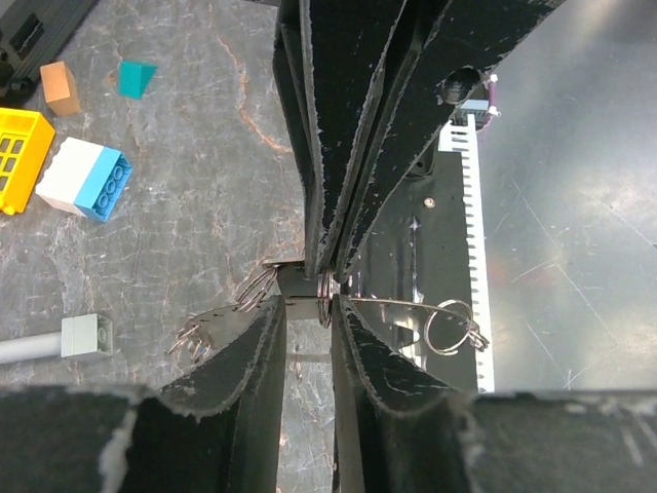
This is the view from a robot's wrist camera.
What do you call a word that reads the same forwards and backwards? A palindrome
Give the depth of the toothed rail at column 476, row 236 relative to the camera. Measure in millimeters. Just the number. 431
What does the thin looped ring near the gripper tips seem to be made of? It seems to be made of metal wire.
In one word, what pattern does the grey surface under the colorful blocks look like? Marble
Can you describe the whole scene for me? A dark gripper is reaching down toward shiny metal pieces and wire rings in the middle of the view. Colorful toy-like blocks and a yellow piece with openings lie on the left, while a dark panel edged with a white toothed strip sits on the right. Beyond that strip is a smooth, scratched grey surface.
